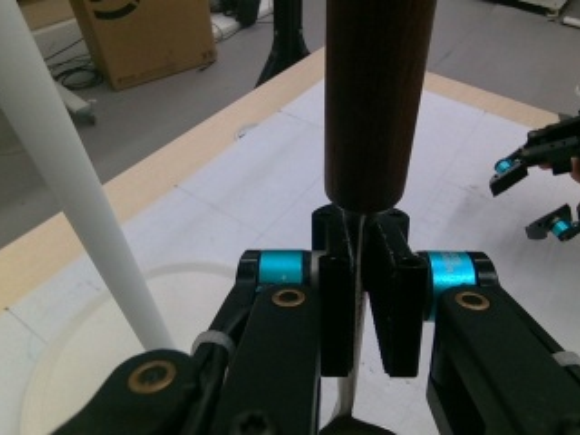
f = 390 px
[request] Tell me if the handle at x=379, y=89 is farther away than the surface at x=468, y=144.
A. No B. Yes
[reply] A. No
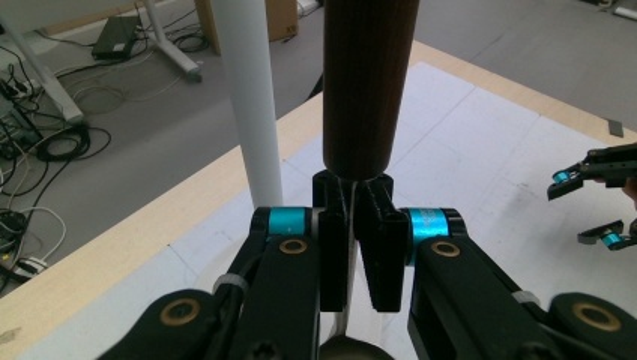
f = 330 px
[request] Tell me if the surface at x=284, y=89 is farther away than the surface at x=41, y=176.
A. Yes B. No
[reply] A. Yes
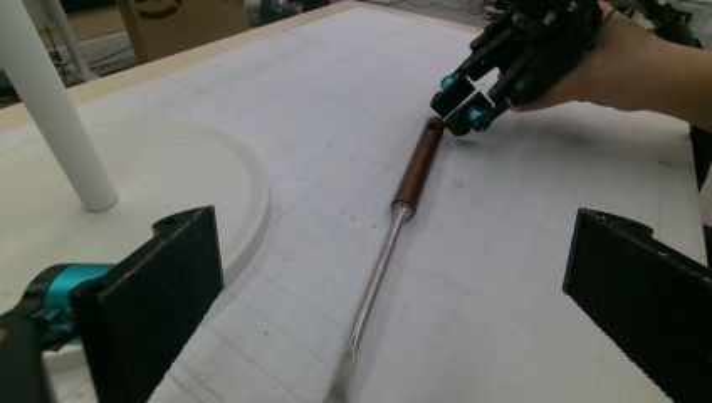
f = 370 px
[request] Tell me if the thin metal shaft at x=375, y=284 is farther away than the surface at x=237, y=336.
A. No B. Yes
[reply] B. Yes
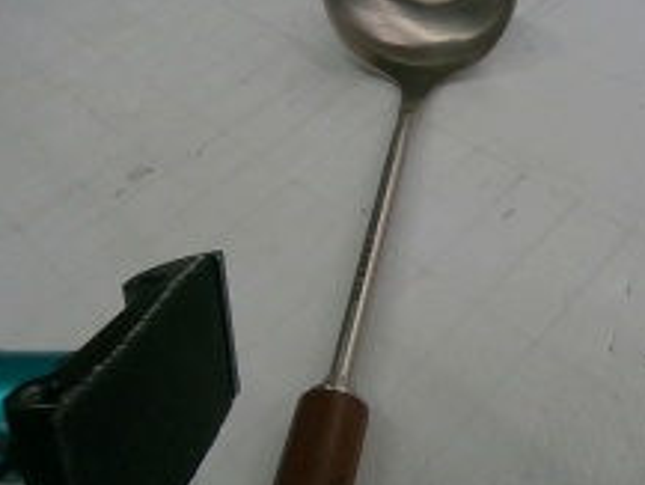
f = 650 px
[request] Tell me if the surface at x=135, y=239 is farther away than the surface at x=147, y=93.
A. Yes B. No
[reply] B. No
